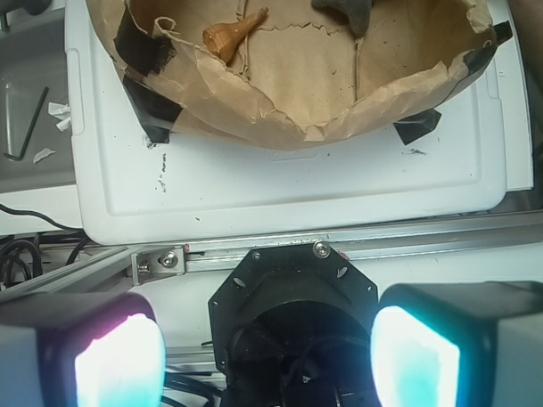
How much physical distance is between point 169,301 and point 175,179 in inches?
5.05

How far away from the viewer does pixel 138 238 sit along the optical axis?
29.6 centimetres

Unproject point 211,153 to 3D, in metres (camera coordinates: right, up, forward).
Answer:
(-0.061, 0.052, 0.302)

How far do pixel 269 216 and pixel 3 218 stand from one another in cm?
30.6

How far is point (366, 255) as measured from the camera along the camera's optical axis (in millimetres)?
306

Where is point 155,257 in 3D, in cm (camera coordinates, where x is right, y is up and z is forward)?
(-11.8, -5.6, 29.3)

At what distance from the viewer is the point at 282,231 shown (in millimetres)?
302

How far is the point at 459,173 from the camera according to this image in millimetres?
306

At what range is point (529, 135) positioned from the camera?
0.308m

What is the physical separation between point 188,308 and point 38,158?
240 millimetres

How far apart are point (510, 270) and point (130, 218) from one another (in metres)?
0.412

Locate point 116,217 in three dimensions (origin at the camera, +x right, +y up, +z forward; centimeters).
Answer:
(-16.1, -1.5, 29.5)

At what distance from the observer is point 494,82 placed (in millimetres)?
308

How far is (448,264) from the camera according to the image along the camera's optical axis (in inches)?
12.13

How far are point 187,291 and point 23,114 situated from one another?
281 mm

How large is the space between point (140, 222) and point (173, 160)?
0.072 m

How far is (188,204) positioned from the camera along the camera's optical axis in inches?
11.78

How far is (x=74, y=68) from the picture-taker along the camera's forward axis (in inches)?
11.48
